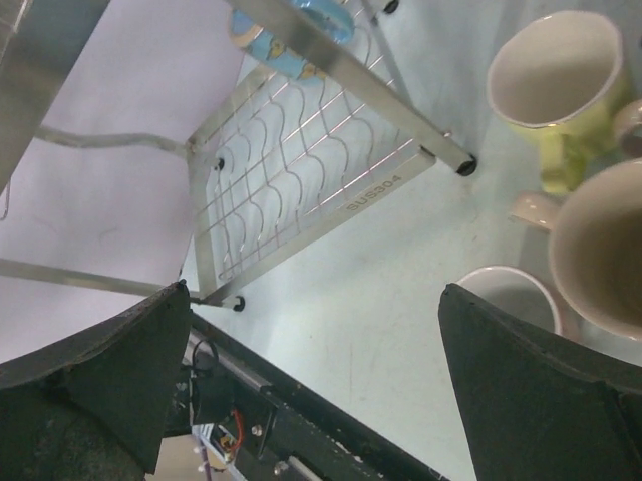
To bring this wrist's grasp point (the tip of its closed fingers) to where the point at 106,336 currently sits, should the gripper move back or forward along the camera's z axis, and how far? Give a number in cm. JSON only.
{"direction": "back", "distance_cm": 5.5}

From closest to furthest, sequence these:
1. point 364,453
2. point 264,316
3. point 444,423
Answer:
point 444,423 → point 364,453 → point 264,316

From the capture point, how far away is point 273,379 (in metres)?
0.57

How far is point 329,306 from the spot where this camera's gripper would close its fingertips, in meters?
0.38

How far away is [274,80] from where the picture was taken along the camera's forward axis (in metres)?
0.62

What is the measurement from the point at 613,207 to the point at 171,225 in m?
0.74

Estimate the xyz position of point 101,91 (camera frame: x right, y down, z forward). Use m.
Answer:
(-0.361, -0.245, 0.705)

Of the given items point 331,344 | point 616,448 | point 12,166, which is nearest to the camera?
point 616,448

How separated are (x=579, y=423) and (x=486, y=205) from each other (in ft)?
1.22

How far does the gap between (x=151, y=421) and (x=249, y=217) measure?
0.50 m

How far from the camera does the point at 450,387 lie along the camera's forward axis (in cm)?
40.7

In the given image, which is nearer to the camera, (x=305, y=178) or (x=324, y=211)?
(x=324, y=211)

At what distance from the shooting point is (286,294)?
0.58 m

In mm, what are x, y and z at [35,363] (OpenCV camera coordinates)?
(-53, 23, 79)

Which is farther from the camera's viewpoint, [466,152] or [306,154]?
[306,154]

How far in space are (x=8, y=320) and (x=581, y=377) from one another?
0.82m

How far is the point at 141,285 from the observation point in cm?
53.2

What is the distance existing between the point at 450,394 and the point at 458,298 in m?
0.32

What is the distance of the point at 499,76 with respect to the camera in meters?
0.32

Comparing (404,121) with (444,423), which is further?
(444,423)

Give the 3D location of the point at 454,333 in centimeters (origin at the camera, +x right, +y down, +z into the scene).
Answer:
(4.0, 2.8, 13.0)

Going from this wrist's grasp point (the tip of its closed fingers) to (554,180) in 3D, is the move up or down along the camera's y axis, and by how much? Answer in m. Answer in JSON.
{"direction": "up", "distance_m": 0.056}

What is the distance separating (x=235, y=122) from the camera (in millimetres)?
673

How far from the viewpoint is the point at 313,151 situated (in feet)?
1.75

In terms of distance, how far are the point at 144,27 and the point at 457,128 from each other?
577 mm

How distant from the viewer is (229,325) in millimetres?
658

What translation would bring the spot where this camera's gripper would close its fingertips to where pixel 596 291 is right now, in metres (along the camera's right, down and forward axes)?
(0.162, 0.013, 0.101)
